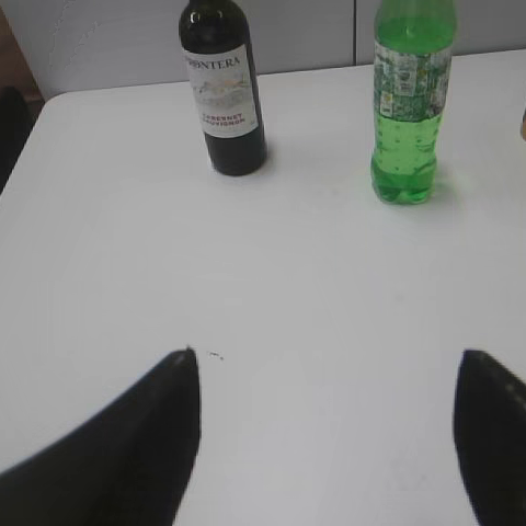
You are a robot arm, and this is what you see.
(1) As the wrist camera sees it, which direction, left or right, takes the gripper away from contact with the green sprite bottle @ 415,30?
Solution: Left
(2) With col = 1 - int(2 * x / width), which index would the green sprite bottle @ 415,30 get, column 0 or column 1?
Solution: Column 0
